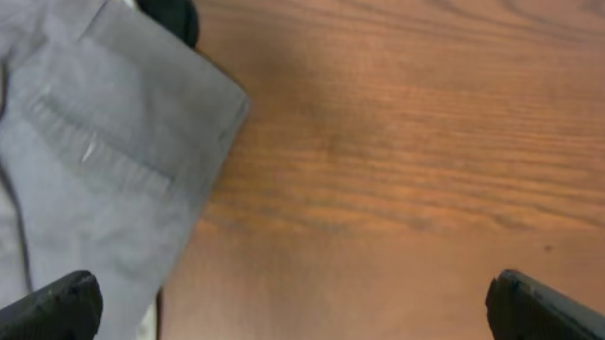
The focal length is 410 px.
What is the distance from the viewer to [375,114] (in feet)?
1.248

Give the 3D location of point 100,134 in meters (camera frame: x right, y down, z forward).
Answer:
(-0.148, -0.026, 0.296)

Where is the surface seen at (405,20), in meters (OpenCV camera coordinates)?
(0.105, -0.153, 0.412)

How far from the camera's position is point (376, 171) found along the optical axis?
0.366 m

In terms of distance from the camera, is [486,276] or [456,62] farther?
[456,62]

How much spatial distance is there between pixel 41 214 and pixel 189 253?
10.7 centimetres

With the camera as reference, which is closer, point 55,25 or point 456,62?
point 55,25

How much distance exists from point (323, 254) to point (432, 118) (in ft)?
0.543

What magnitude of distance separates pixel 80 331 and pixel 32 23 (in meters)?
0.321

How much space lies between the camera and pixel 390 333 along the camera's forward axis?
334 mm

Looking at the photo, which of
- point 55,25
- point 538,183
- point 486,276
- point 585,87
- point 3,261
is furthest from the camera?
point 585,87

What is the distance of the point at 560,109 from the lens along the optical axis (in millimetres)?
412

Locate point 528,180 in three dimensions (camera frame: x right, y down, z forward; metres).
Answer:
(0.212, 0.009, 0.387)

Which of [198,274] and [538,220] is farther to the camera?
[538,220]

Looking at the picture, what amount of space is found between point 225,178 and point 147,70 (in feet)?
0.352

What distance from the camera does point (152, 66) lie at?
32.0 cm

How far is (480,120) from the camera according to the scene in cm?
39.5

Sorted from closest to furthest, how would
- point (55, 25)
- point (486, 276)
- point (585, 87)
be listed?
point (55, 25) < point (486, 276) < point (585, 87)

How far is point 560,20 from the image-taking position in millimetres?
442

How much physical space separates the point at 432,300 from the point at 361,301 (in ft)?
0.198

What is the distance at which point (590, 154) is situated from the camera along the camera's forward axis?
0.404 metres

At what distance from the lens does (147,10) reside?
13.42 inches
